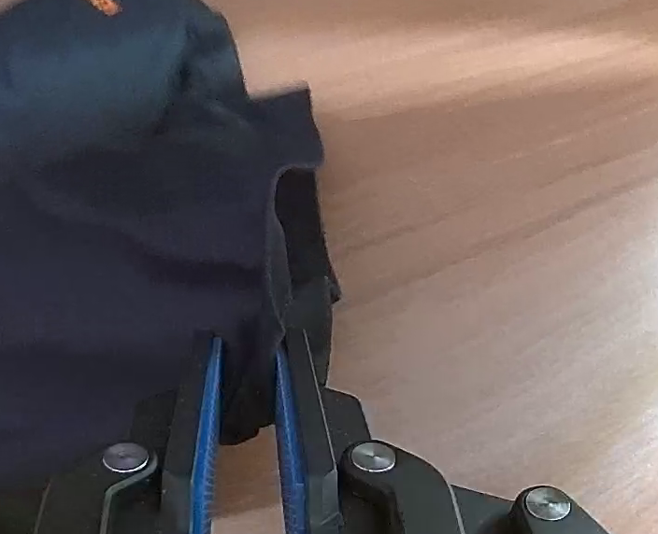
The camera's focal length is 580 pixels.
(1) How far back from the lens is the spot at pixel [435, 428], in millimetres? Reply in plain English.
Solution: In camera coordinates, the spot at pixel [435, 428] has a depth of 199 millimetres.
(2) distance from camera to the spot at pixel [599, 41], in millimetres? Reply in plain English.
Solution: The spot at pixel [599, 41] is at a depth of 297 millimetres.
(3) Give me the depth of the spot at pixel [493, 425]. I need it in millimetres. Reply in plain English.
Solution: The depth of the spot at pixel [493, 425] is 198 millimetres.
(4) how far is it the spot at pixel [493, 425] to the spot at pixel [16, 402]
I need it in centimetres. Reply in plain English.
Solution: The direct distance between the spot at pixel [493, 425] and the spot at pixel [16, 402] works out to 17.8 centimetres.
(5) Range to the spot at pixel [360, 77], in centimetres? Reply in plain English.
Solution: In this image, the depth of the spot at pixel [360, 77] is roughly 29.1 centimetres.
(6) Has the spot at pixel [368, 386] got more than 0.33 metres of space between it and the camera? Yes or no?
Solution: no
